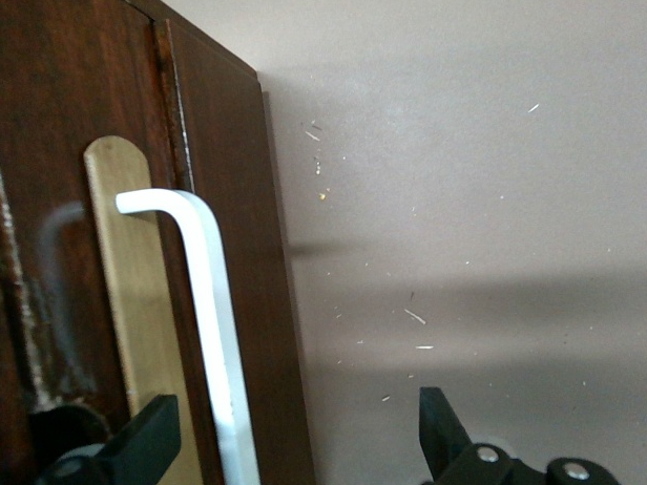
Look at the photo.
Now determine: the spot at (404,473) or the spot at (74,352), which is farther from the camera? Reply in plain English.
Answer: Between the spot at (404,473) and the spot at (74,352), the greater distance from the camera belongs to the spot at (404,473).
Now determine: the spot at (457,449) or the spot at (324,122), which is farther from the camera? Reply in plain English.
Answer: Between the spot at (457,449) and the spot at (324,122), the greater distance from the camera belongs to the spot at (324,122).
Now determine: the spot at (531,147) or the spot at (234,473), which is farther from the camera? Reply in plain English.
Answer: Between the spot at (531,147) and the spot at (234,473), the greater distance from the camera belongs to the spot at (531,147).
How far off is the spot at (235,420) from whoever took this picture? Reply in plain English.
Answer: The scene depth at the spot at (235,420) is 14.2cm.
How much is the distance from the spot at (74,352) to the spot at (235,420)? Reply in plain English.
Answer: A straight line from the spot at (74,352) to the spot at (235,420) would be 5.7cm long.
